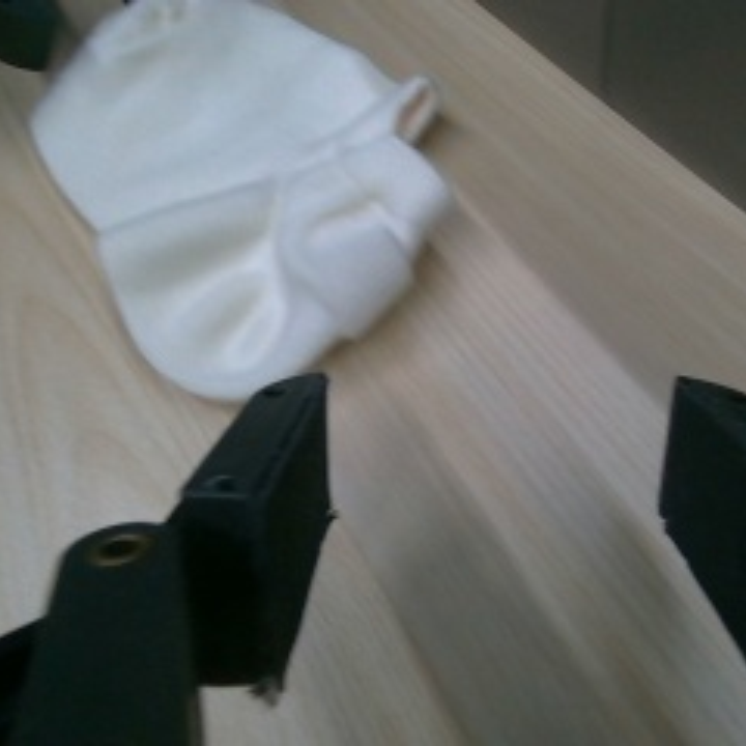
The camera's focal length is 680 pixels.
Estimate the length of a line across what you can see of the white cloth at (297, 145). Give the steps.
Actual size ≈ 8.5 cm
Endpoints: (101, 244), (426, 82)
Size in pixels = sqrt((426 - 101)^2 + (244 - 82)^2) = 363 px
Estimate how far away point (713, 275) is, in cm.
14.2
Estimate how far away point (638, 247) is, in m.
0.148
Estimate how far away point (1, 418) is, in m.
0.145
